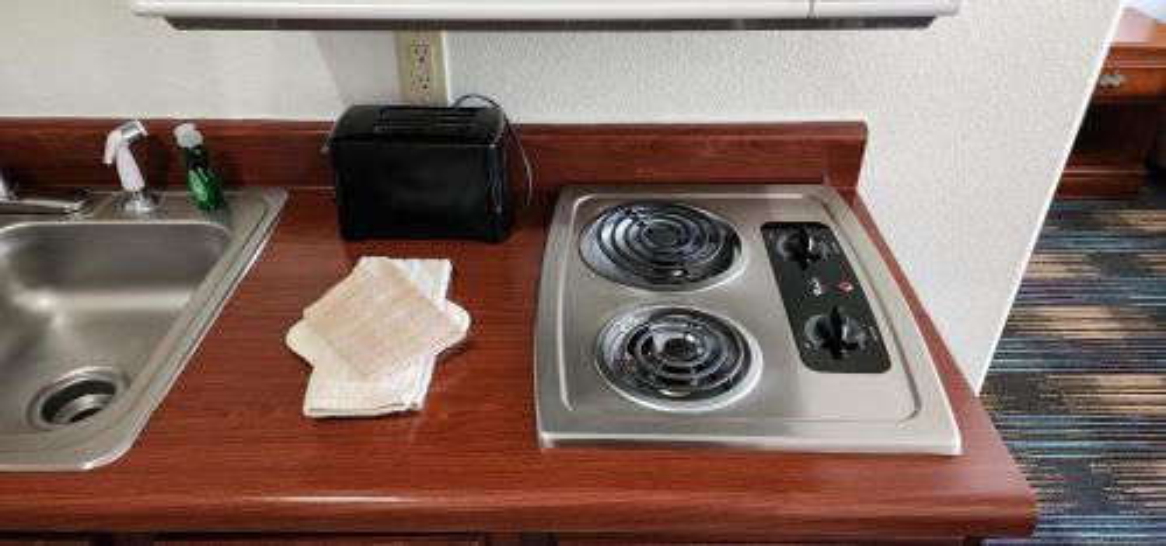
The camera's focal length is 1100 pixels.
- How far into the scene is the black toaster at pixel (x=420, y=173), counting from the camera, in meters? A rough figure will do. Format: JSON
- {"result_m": 1.52}
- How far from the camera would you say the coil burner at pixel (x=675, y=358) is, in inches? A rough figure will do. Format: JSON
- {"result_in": 52}
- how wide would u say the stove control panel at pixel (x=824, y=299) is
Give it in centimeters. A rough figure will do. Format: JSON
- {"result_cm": 10}
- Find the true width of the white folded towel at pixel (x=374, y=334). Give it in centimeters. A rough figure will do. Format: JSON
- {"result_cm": 17}
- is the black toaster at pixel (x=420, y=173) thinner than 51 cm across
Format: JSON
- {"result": true}
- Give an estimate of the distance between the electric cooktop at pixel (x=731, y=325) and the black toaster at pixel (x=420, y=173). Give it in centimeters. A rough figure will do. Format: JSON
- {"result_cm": 48}
